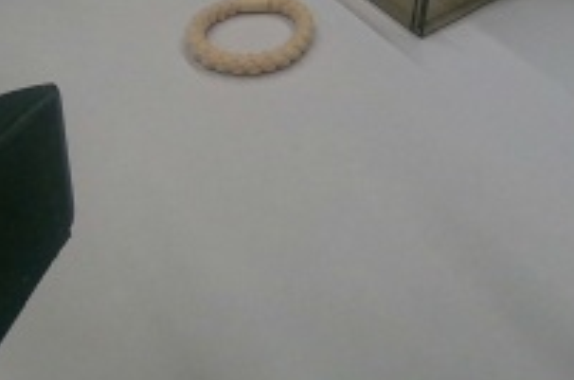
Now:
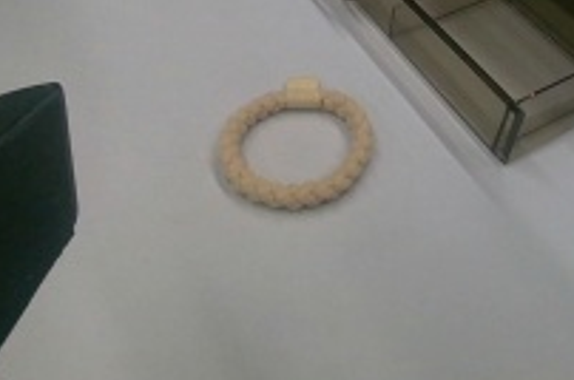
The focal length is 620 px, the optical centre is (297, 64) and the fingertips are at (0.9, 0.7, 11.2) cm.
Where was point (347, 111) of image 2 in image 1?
[290, 7]
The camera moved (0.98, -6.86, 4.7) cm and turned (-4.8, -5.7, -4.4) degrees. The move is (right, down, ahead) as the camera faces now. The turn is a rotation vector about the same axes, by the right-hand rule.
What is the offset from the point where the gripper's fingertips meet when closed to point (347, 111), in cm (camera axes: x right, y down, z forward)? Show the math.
Match in image 1: (290, 7)
Lens distortion: small
Corrected for the turn = (290, 7) rotated by (4.8, 5.7, 4.4) degrees = (359, -44)
Shift in y = -44 - 111 = -155 px
Pixels from centre = -44 - 64 = -108 px
Depth = (focal length · move down - pixels from centre · move ahead) / shift = (620 · (-6.86) - (-108) · 4.7) / (-155) = (-4253.2 - (-507.6)) / (-155) = -3745.6 / (-155) = 24.2 cm
Right of the camera = (x - centre x) · depth / focal length = (347 - 297) · 24.2 / 620 = 2.0 cm
Down from the camera = (y - centre y) · depth / focal length = (111 - 64) · 24.2 / 620 = 1.8 cm
Offset = (right, down, depth) - fingertips = (2.0, 1.8, 24.2) - (0.9, 0.7, 11.2) = (1.1, 1.1, 13.0) cm
Between the fingers? no
